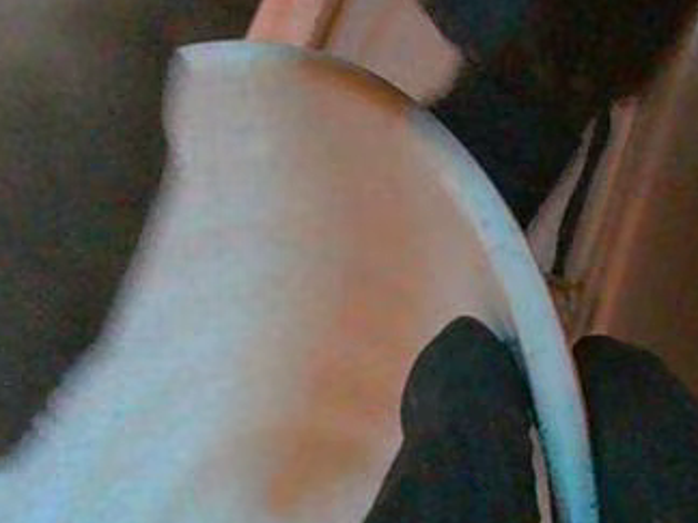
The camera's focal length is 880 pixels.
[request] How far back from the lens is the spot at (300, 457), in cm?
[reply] 14.7 centimetres from the camera.
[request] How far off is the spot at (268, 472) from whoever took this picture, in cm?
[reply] Roughly 15.1 centimetres.
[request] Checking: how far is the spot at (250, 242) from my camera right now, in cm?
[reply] It's about 14.3 centimetres away.
